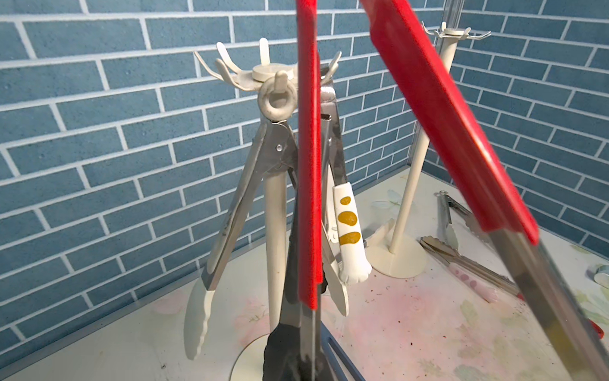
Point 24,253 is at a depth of 0.42 m.
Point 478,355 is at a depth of 0.47 m.
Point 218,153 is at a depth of 0.54 m.
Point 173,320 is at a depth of 0.49 m.
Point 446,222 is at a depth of 0.71 m.
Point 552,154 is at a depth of 0.73 m.
